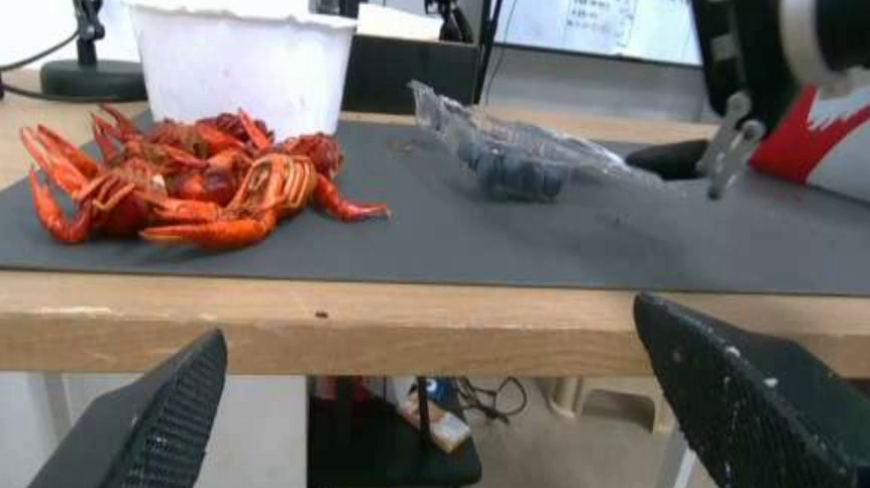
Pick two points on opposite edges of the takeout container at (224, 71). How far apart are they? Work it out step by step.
Physical size ≈ 18.6 cm
Edges: (144, 66), (344, 79)
Size in pixels = √((344 - 144)² + (79 - 66)²) = 200 px
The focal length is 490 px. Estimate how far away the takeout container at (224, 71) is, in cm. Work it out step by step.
Distance from the camera = focal length × physical size / size in pixels = 490 × 18.6 / 200 = 45.6 cm
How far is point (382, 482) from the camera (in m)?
1.173
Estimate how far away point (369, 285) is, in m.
0.254
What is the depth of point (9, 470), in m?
1.002
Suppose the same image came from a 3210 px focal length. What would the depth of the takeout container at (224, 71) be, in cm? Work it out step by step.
Distance from the camera = focal length × physical size / size in pixels = 3210 × 18.6 / 200 = 298.5 cm
